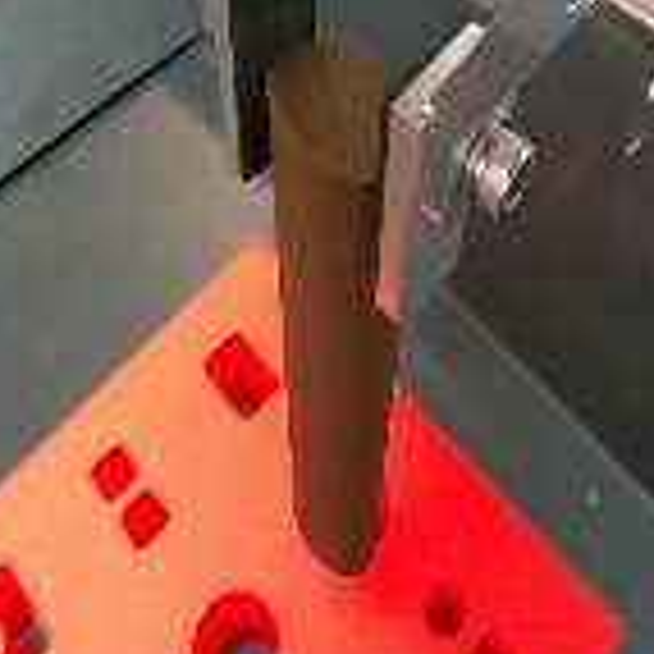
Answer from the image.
Prompt: From this vantage point, how far off is the spot at (x=294, y=573)? Reply in plain English.
Response: It's about 30 centimeters away.

Prompt: camera to the spot at (x=473, y=551) distance pls
Reply in plain English.
Response: 31 centimeters, roughly.

Prompt: Roughly how much farther back than the spot at (x=299, y=359) is the spot at (x=93, y=482)? Reply in plain English.
Response: Around 14 centimeters deeper.

Prompt: I want to know how far the spot at (x=345, y=642) is from the camera. Reply in plain English.
Response: 29 centimeters, roughly.

